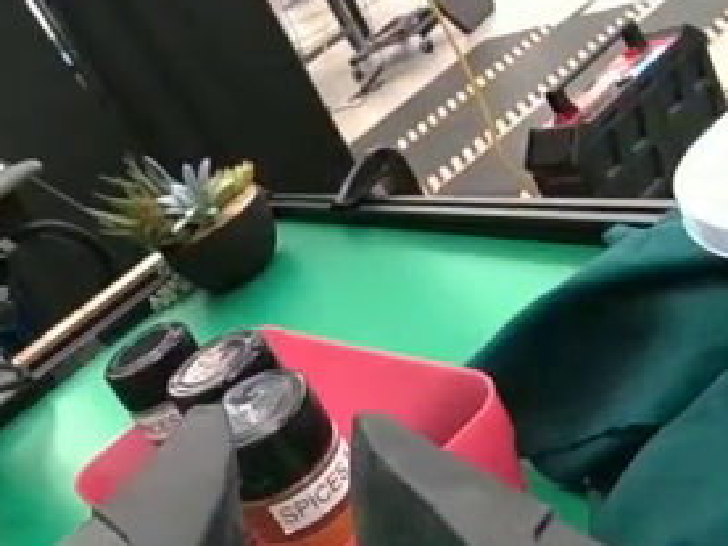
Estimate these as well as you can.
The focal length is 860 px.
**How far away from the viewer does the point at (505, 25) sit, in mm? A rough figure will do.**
4048

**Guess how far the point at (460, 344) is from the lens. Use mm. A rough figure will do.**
477

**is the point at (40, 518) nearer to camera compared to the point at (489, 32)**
yes

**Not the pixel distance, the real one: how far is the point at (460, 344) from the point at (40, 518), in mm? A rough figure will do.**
294

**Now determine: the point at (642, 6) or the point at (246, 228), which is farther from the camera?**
point at (642, 6)

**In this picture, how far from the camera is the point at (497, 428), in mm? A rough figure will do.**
295

